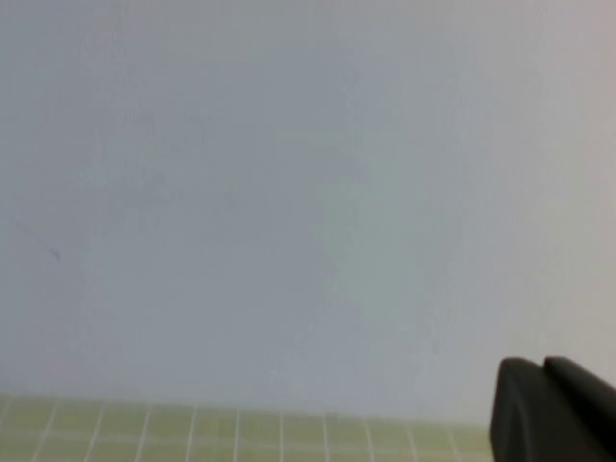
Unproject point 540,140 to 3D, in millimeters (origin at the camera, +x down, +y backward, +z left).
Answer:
(-93, -531, -211)

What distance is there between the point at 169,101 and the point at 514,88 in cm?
29.9

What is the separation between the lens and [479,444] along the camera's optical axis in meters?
0.658

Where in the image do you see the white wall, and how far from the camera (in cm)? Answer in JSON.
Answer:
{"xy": [288, 192], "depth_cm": 54.5}

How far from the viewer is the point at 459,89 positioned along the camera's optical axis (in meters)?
0.510

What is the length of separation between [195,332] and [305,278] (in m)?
0.131

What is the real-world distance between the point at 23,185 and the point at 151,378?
240 millimetres

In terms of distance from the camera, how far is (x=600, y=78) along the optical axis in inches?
20.06

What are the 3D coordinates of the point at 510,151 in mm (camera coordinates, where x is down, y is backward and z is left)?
(-84, -534, -186)

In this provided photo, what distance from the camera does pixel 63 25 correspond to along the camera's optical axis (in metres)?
0.483

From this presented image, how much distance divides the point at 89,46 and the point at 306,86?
18.3cm

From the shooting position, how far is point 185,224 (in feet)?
1.838

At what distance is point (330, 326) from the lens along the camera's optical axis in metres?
0.613

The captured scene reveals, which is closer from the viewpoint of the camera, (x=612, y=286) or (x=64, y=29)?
(x=64, y=29)

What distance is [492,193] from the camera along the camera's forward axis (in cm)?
55.2

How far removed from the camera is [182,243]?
0.569 meters

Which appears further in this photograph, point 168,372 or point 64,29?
point 168,372
